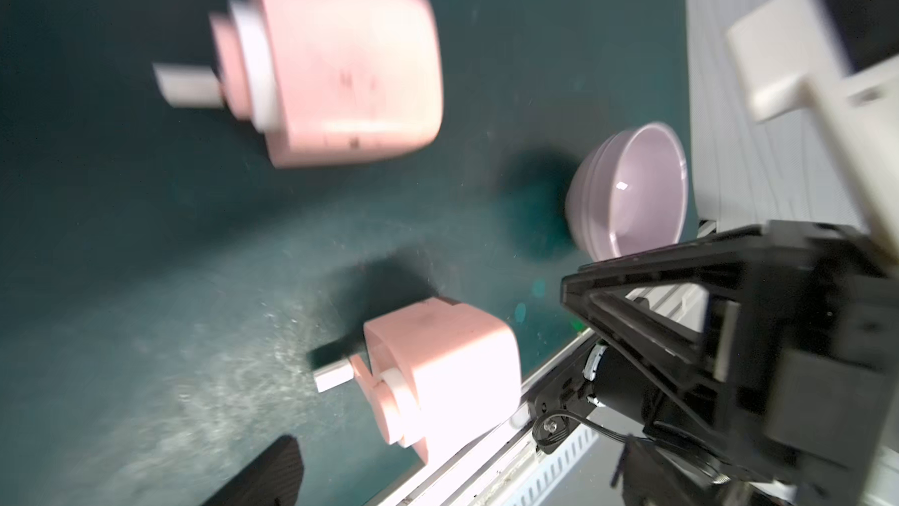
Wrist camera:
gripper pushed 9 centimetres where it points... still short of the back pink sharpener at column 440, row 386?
no
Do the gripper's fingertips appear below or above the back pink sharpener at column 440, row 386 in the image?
below
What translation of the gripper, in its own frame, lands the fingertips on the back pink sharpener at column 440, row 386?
left 0.9 centimetres, then down 2.6 centimetres, then forward 5.3 centimetres
